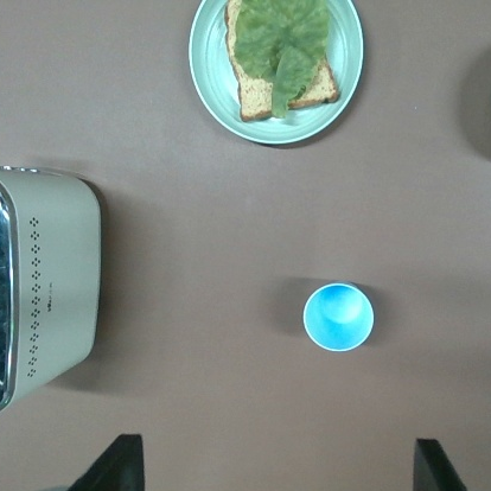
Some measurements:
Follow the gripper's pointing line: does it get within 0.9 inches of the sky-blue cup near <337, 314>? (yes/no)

no

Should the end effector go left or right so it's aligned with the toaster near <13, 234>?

left

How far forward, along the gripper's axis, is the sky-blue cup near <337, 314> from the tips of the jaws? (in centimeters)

around 43 centimeters

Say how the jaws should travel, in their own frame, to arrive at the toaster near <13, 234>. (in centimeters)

left: 27 centimeters, then up: 9 centimeters, then forward: 27 centimeters

